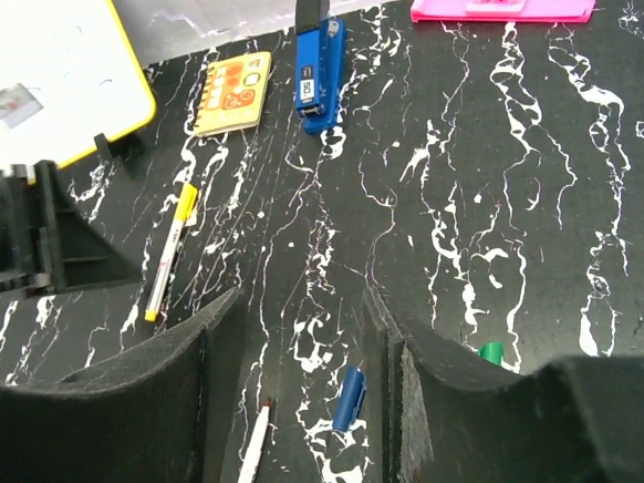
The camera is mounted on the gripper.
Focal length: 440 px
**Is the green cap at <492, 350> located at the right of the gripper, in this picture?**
Yes.

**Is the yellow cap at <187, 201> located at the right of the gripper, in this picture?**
No.

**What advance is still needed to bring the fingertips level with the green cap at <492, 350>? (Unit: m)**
0.038m from the fingertips.

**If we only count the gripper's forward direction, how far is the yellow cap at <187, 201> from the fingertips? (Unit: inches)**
9.1in ahead.

